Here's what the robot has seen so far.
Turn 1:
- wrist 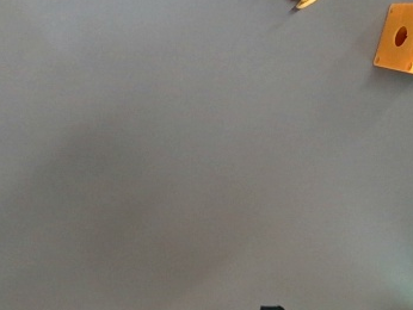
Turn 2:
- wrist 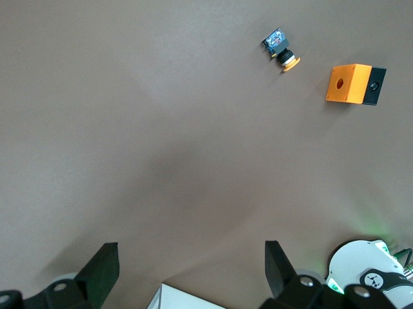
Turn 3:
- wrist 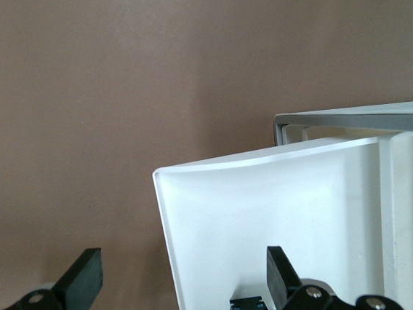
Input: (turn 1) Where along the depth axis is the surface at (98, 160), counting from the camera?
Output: 54.2 cm
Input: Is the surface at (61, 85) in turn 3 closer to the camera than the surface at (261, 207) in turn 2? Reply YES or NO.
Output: YES
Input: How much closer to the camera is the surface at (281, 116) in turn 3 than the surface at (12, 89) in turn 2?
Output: 9.1 cm
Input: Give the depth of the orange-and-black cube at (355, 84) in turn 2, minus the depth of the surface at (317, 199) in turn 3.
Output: 22.1 cm
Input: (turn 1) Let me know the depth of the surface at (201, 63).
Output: 53.0 cm
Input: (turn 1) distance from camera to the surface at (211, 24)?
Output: 51.9 cm
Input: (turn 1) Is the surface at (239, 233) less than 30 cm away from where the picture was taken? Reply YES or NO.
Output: NO
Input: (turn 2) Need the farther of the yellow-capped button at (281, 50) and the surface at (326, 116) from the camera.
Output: the surface at (326, 116)
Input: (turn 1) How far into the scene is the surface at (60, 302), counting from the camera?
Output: 59.0 cm
